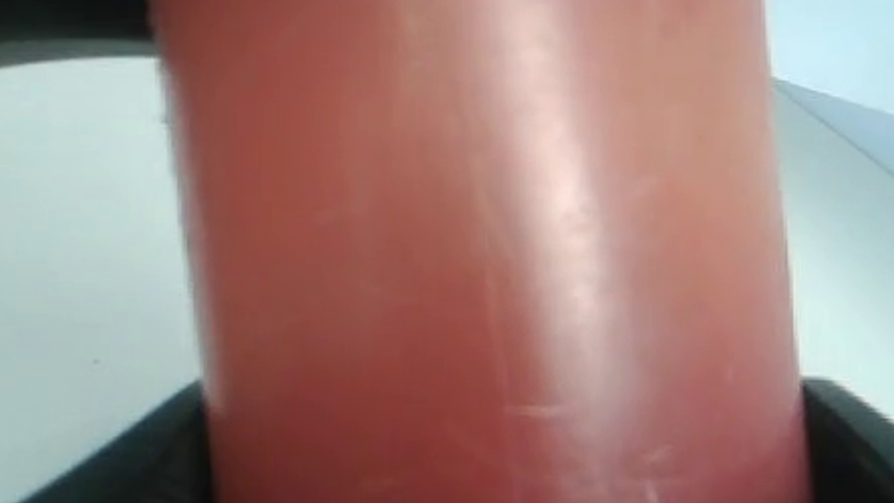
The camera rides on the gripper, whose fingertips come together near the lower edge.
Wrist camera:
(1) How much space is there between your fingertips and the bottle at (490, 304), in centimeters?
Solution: 4.5 cm
